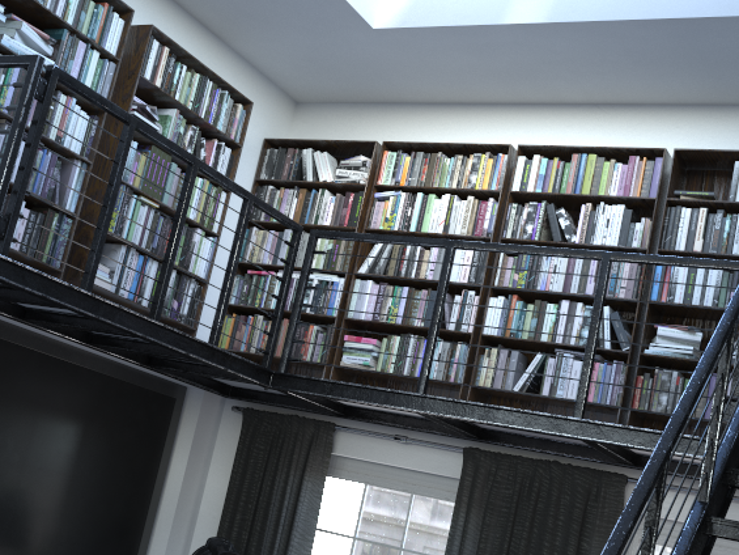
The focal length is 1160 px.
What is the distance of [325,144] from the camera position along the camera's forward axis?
7547mm

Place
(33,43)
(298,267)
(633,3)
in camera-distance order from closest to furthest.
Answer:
(33,43), (633,3), (298,267)

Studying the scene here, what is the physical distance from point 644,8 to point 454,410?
2.21m

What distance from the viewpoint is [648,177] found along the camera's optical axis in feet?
21.2

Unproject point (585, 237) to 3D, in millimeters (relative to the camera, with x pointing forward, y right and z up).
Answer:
(6505, 1191, 220)

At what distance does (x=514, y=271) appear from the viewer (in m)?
6.65

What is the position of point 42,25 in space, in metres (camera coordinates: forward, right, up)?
(5.73, -1.64, 1.26)

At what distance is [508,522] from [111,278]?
8.31ft

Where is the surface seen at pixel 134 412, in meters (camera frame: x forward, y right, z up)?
(6.97, -1.43, -0.82)

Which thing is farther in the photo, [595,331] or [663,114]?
[663,114]

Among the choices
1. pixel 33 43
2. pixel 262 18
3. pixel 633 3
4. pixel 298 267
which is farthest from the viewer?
pixel 298 267

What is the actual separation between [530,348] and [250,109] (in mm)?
2214

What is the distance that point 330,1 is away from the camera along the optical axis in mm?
6379

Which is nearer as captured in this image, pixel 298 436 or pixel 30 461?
pixel 30 461

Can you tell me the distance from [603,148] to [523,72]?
0.65 meters

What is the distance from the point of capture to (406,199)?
23.3ft

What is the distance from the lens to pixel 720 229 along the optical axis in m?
6.20

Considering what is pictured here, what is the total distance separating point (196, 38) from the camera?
701cm

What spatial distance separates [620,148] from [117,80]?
280 centimetres

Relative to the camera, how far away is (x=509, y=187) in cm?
678

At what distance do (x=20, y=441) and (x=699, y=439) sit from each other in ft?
11.4

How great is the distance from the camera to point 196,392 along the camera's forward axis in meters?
7.40
